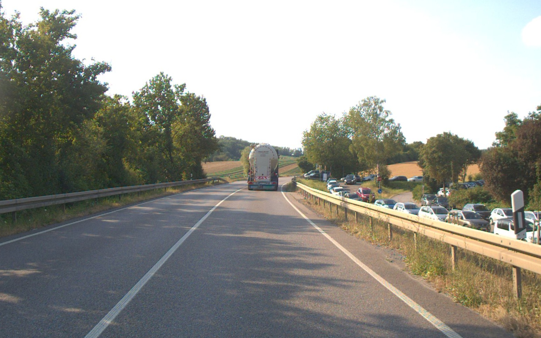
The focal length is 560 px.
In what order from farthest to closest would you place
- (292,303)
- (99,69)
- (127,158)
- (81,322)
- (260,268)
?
(127,158) → (99,69) → (260,268) → (292,303) → (81,322)

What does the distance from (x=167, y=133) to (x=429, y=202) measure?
32.8 m

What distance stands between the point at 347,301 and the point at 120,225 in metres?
11.1

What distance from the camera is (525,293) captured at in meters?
6.97

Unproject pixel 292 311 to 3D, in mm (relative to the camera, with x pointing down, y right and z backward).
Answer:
(1560, 250, -6404)

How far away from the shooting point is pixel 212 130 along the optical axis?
68734 millimetres

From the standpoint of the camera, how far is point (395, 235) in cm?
1306

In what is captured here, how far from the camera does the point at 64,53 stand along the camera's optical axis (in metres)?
24.9

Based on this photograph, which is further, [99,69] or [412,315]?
[99,69]

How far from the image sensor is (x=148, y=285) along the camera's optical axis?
7802 mm

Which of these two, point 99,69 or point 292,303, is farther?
point 99,69

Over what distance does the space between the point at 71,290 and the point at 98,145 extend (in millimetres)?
25734

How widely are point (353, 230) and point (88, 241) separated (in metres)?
7.19

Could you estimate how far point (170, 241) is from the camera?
1286 centimetres

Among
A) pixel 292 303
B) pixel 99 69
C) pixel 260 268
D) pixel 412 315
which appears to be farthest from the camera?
pixel 99 69

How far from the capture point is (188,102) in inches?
2700

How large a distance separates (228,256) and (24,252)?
402 centimetres

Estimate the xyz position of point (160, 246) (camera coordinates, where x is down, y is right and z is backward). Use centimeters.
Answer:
(160, -237, -1199)

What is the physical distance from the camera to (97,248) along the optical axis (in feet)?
37.7

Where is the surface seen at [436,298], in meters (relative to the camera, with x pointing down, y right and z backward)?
(1.60, 2.14, -7.24)

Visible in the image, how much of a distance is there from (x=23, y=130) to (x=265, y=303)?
63.6ft

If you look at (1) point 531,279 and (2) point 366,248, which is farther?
(2) point 366,248

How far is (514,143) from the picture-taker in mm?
56023
